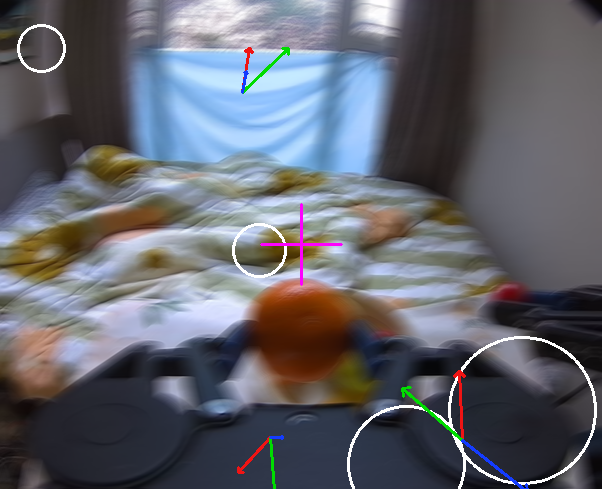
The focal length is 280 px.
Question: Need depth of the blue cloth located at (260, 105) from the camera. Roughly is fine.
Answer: ~125 centimeters

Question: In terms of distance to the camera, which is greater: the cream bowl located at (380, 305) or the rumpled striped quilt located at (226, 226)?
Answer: the rumpled striped quilt

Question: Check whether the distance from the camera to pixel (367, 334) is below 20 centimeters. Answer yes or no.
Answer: yes

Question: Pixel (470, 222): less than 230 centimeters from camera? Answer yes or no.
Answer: yes

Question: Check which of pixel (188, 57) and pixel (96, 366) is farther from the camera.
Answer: pixel (188, 57)

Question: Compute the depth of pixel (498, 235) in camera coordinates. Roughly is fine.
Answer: ~94 centimeters

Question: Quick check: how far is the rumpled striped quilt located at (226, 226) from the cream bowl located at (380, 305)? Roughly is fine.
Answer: ~57 centimeters

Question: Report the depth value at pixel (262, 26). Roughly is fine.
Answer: ~100 centimeters

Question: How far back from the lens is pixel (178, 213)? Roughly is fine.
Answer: ~82 centimeters

